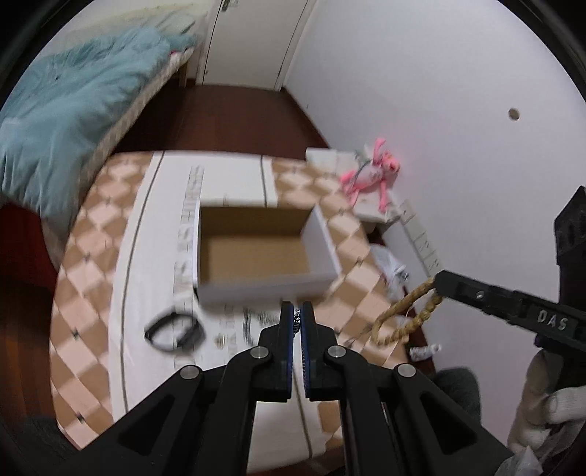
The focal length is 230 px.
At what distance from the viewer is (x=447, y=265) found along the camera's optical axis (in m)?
0.712

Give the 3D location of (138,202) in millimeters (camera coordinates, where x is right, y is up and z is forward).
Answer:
(-276, 83, 324)

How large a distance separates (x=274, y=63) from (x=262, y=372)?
2588 millimetres

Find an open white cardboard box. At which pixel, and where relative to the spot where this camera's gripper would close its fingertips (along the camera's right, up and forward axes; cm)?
[256, 249], offset (-5.9, 3.4, 22.0)

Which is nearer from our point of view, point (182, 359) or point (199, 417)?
point (199, 417)

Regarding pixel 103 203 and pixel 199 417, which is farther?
pixel 103 203

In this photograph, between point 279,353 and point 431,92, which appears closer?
point 279,353

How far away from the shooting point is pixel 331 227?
1.418ft

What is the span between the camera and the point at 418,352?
29.81 inches

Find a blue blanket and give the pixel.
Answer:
(73, 110)

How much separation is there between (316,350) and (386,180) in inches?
39.61

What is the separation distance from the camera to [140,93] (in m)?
0.547

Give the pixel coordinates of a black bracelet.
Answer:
(172,331)

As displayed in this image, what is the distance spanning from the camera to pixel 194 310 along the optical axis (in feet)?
0.884

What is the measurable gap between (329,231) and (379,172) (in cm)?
64.5

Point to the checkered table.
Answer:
(92, 293)

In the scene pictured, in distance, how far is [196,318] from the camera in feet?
0.798

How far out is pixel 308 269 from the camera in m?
0.360

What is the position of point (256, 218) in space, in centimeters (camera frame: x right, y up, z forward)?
(-5.7, 4.7, 33.2)

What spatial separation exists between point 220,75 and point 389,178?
80.50 inches

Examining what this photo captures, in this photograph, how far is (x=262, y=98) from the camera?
1821mm

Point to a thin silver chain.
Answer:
(297,320)
